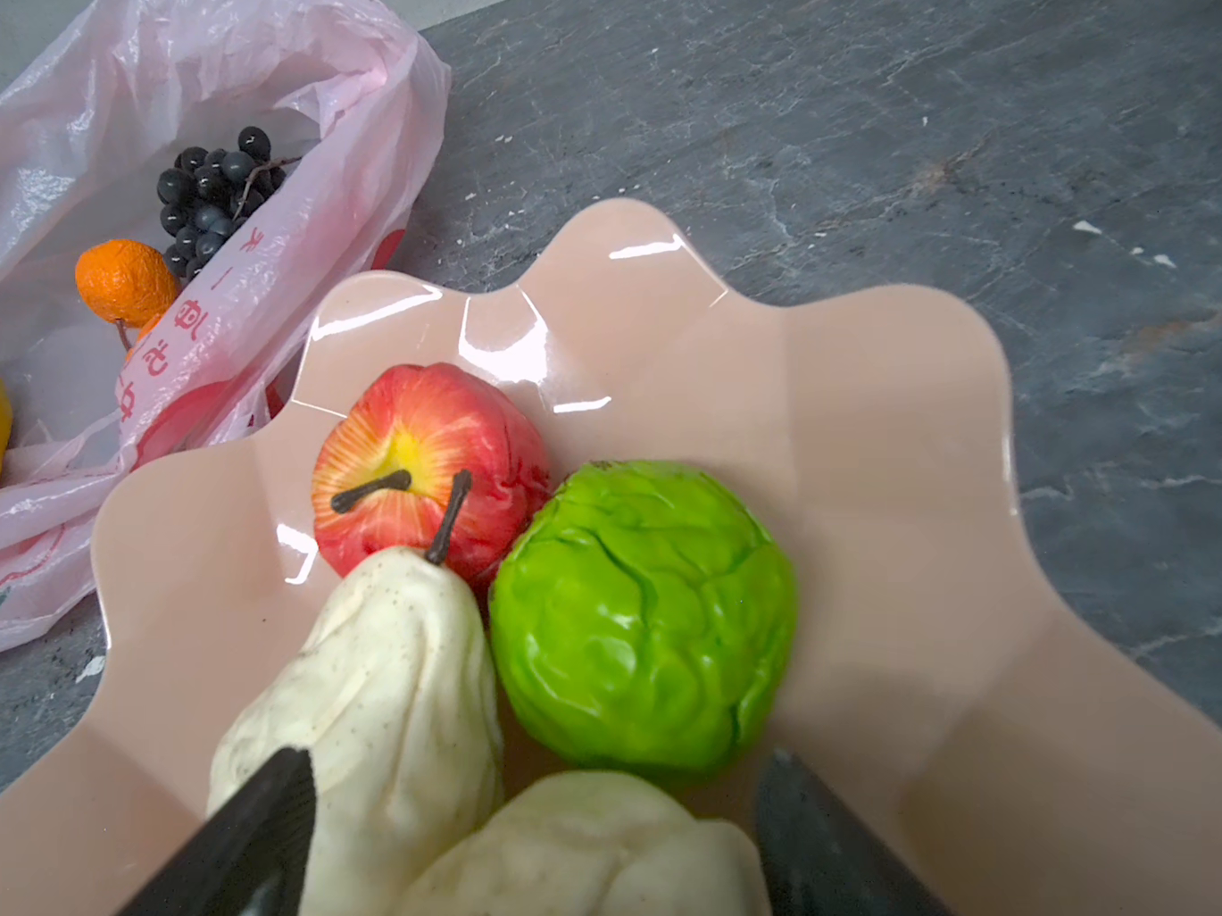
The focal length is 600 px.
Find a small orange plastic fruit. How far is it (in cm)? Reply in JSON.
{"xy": [123, 278], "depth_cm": 34.3}
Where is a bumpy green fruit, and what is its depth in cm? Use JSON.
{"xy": [641, 597], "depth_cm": 11.7}
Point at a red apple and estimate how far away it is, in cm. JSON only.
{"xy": [427, 426], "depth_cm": 15.1}
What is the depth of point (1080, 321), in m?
0.195
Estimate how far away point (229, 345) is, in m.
0.226
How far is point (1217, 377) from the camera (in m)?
0.173
